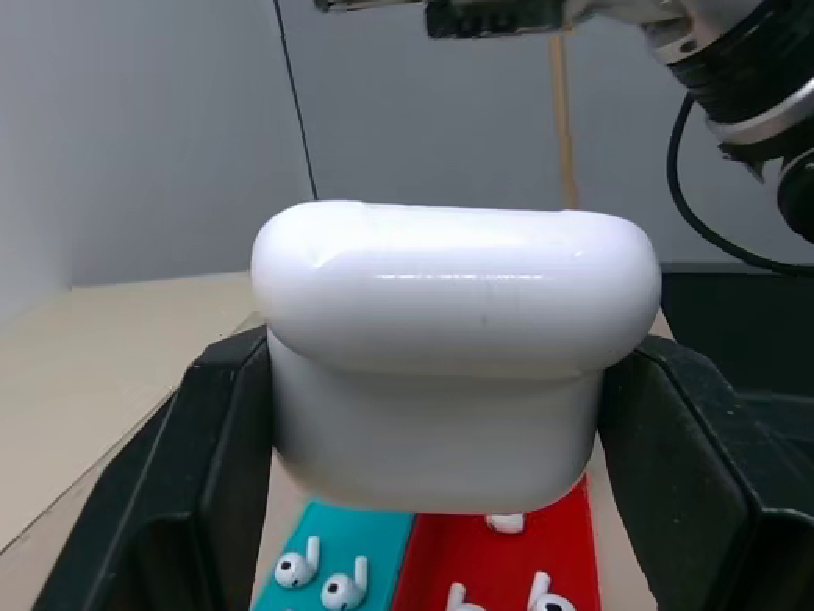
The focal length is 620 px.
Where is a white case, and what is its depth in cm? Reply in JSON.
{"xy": [442, 341], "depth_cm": 7.2}
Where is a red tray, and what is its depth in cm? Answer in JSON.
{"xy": [453, 546], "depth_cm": 27.2}
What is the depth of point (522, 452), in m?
0.088
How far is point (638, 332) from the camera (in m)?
0.073
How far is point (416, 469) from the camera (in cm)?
8.9
